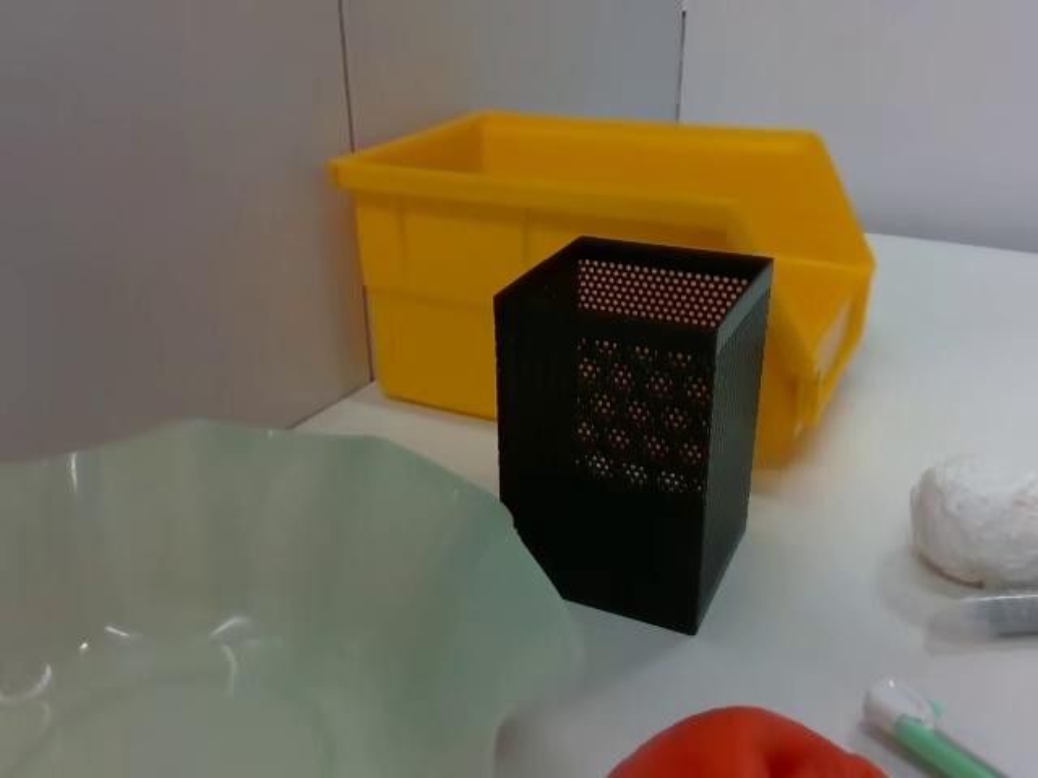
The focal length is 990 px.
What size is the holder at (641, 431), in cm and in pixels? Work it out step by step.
True size ≈ 12.8 cm
Edge pixels: (599, 609), (638, 243)
Size in pixels = √((638 - 599)² + (609 - 243)²) = 368 px
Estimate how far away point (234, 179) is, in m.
0.40
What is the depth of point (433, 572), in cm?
29.7
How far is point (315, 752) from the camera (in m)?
0.28
